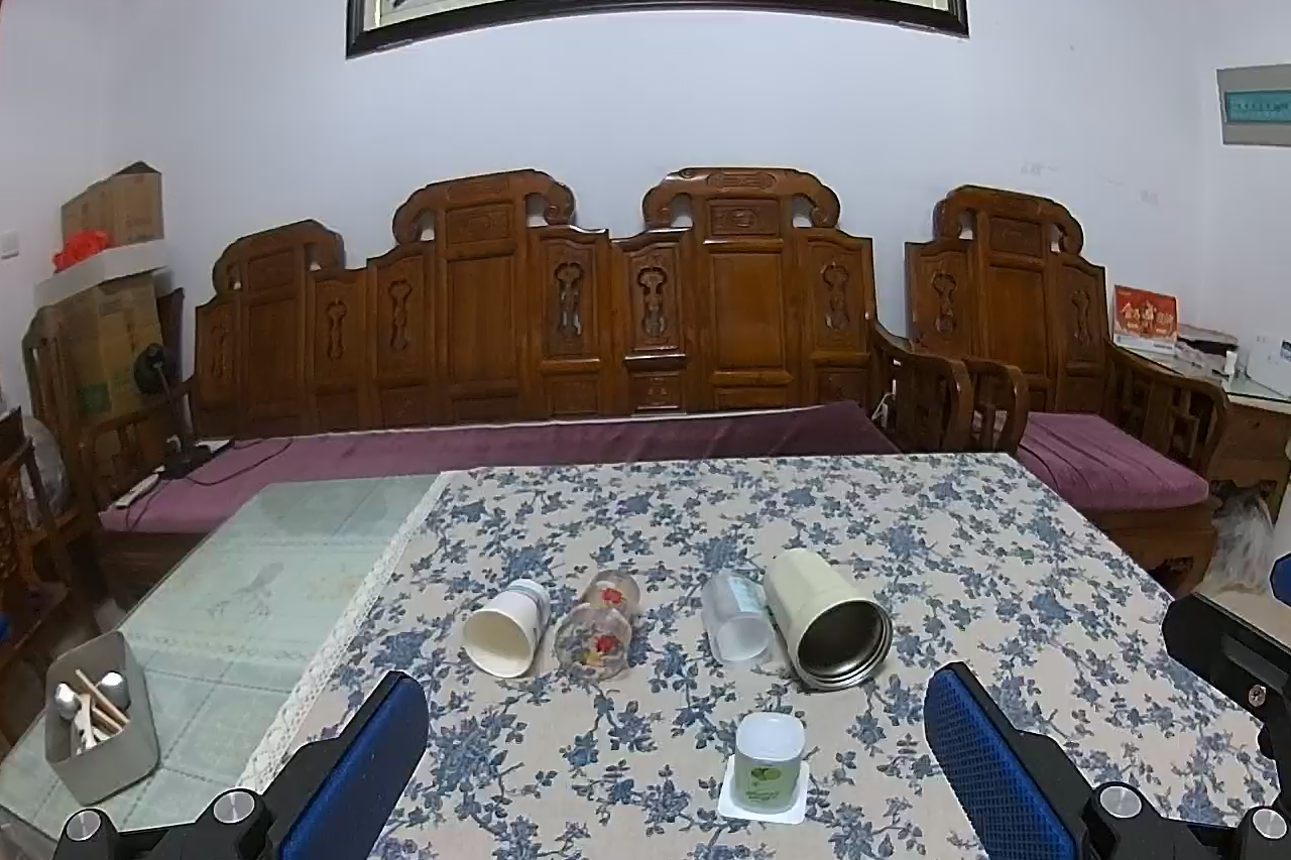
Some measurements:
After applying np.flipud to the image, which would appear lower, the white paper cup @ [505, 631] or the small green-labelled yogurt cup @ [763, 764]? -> the white paper cup
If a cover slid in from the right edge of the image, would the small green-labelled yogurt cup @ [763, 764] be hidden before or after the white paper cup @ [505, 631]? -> before
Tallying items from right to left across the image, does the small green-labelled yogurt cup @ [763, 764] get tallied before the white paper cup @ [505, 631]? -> yes
